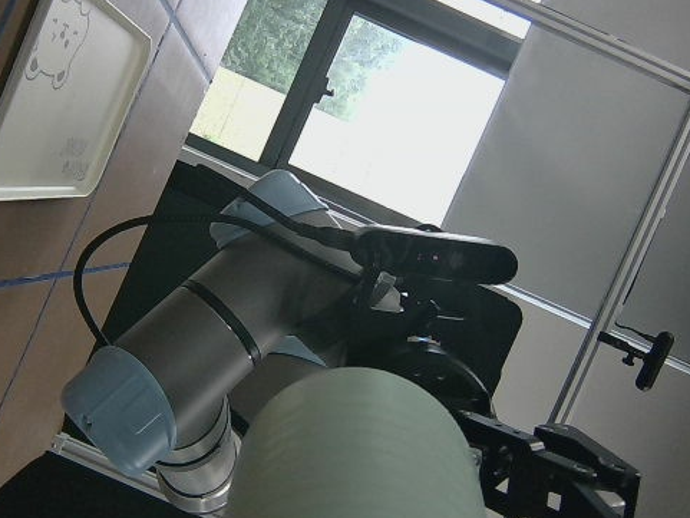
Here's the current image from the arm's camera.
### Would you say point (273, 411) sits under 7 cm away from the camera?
no

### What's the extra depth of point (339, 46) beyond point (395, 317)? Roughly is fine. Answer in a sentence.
My estimate is 226 cm.

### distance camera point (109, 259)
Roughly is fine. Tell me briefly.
113 cm or so.

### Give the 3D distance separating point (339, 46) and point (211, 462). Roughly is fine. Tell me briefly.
Best guess: 240 cm.

